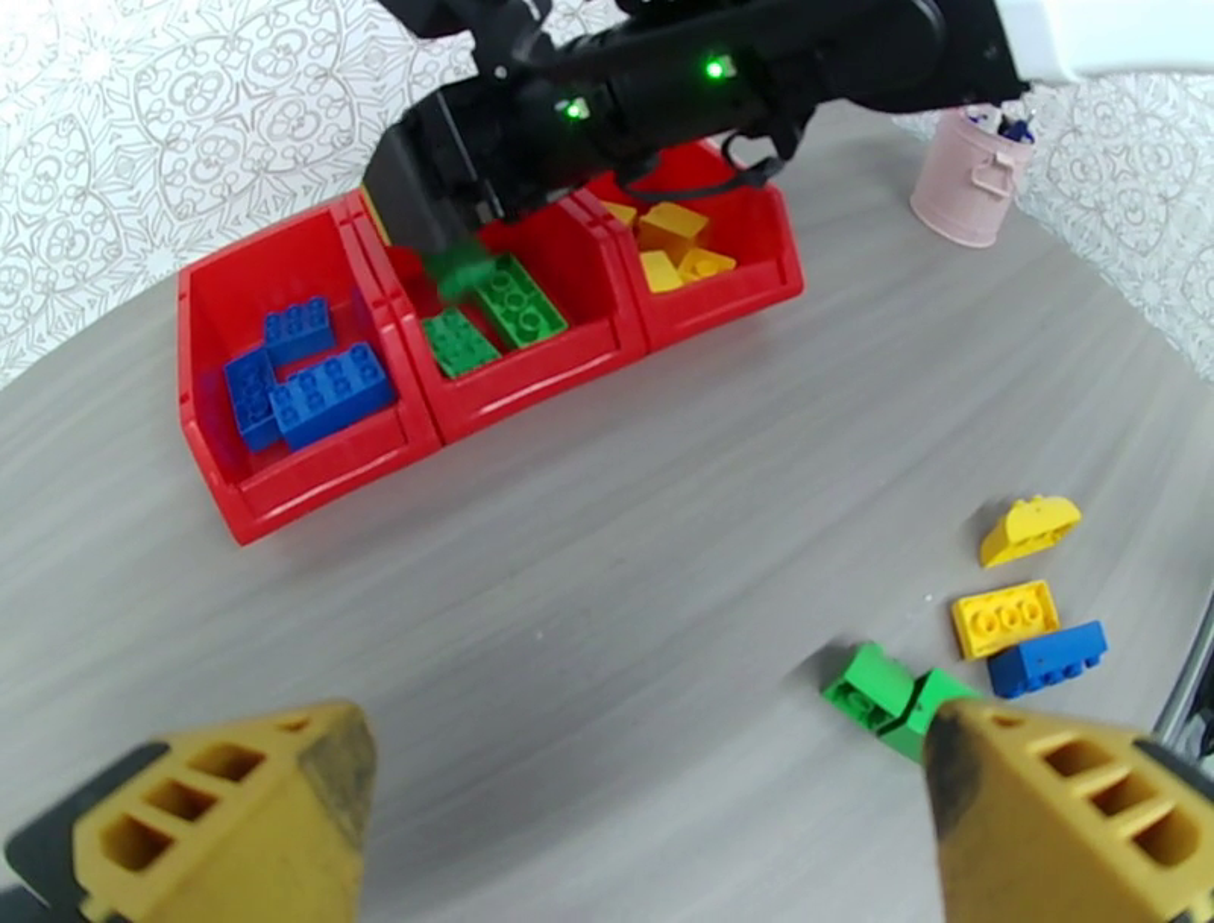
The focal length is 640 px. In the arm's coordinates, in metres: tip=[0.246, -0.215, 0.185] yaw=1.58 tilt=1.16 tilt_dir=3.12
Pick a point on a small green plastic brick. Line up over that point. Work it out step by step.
Small green plastic brick: at (512, 299)
Going straight down, the gripper lands at: (610, 826)
Gap right in the picture: about -0.063 m
Gap up in the picture: about 0.275 m
Picture right, in the arm's axes = (cos(yaw), sin(yaw)) = (cos(1.58), sin(1.58)) = (-0.009, 1.000)
Picture up, in the arm's axes = (-sin(yaw), cos(yaw)) = (-1.000, -0.009)
Move = gap right * picture right + gap up * picture up = -0.063 * (-0.009, 1.000) + 0.275 * (-1.000, -0.009) = (-0.274, -0.065) m
Target = tip + move = (0.246, -0.215) + (-0.274, -0.065) = (-0.028, -0.280) m
Distance to move = sqrt((-0.274)^2 + (-0.065)^2) = 0.282 m
Lined up before the move (within 0.02 m)? 0.282 >= 0.02, so no
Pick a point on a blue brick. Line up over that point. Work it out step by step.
Blue brick: at (296, 331)
Going straight down, the gripper lands at: (610, 826)
Gap right in the picture: about -0.205 m
Gap up in the picture: about 0.258 m
Picture right, in the arm's axes = (cos(yaw), sin(yaw)) = (cos(1.58), sin(1.58)) = (-0.009, 1.000)
Picture up, in the arm's axes = (-sin(yaw), cos(yaw)) = (-1.000, -0.009)
Move = gap right * picture right + gap up * picture up = -0.205 * (-0.009, 1.000) + 0.258 * (-1.000, -0.009) = (-0.256, -0.207) m
Target = tip + move = (0.246, -0.215) + (-0.256, -0.207) = (-0.010, -0.422) m
Distance to move = sqrt((-0.256)^2 + (-0.207)^2) = 0.329 m
Lined up before the move (within 0.02 m)? 0.329 >= 0.02, so no
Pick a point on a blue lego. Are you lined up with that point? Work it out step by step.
Blue lego: at (1043, 661)
Going straight down, the gripper lands at: (610, 826)
Gap right in the picture: about 0.207 m
Gap up in the picture: about 0.051 m
Picture right, in the arm's axes = (cos(yaw), sin(yaw)) = (cos(1.58), sin(1.58)) = (-0.009, 1.000)
Picture up, in the arm's axes = (-sin(yaw), cos(yaw)) = (-1.000, -0.009)
Move = gap right * picture right + gap up * picture up = 0.207 * (-0.009, 1.000) + 0.051 * (-1.000, -0.009) = (-0.053, 0.207) m
Target = tip + move = (0.246, -0.215) + (-0.053, 0.207) = (0.193, -0.008) m
Distance to move = sqrt((-0.053)^2 + 0.207^2) = 0.214 m
Lined up (within 0.02 m)? 0.214 >= 0.02, so no
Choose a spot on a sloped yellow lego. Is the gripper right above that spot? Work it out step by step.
Sloped yellow lego: at (1034, 524)
Going straight down, the gripper lands at: (610, 826)
Gap right in the picture: about 0.226 m
Gap up in the picture: about 0.129 m
Picture right, in the arm's axes = (cos(yaw), sin(yaw)) = (cos(1.58), sin(1.58)) = (-0.009, 1.000)
Picture up, in the arm's axes = (-sin(yaw), cos(yaw)) = (-1.000, -0.009)
Move = gap right * picture right + gap up * picture up = 0.226 * (-0.009, 1.000) + 0.129 * (-1.000, -0.009) = (-0.131, 0.225) m
Target = tip + move = (0.246, -0.215) + (-0.131, 0.225) = (0.115, 0.010) m
Distance to move = sqrt((-0.131)^2 + 0.225^2) = 0.260 m
Lined up (within 0.02 m)? 0.260 >= 0.02, so no
